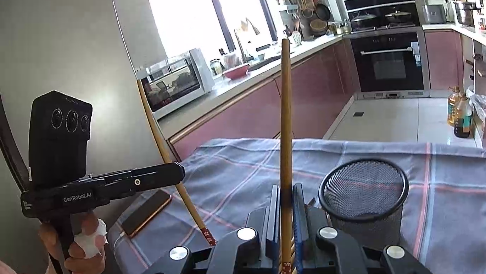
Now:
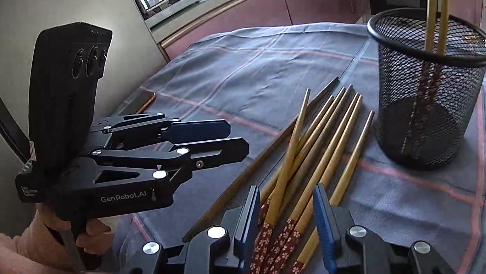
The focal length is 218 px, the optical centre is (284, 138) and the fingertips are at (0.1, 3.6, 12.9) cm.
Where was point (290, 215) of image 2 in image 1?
out of view
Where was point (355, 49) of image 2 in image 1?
[330, 168]
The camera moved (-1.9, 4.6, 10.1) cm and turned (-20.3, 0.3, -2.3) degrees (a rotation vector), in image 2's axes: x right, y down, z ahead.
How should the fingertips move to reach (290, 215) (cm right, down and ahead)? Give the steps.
Match in image 1: out of view, so can't triangulate
Depth ~ 15.0 cm
Right of the camera ~ 0.4 cm
Down from the camera ~ 5.5 cm
Offset = (right, down, depth) - fingertips = (0.4, 5.5, 15.0) - (0.1, 3.6, 12.9) = (0.3, 1.9, 2.1) cm
Between the fingers? no
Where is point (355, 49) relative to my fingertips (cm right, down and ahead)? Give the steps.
Match in image 1: (330, 168)
Lens distortion: too large to triangulate
Depth ~ 28.2 cm
Right of the camera ~ 10.1 cm
Down from the camera ~ -12.6 cm
Offset = (right, down, depth) - fingertips = (10.1, -12.6, 28.2) - (0.1, 3.6, 12.9) = (10.0, -16.2, 15.3) cm
Between the fingers? no
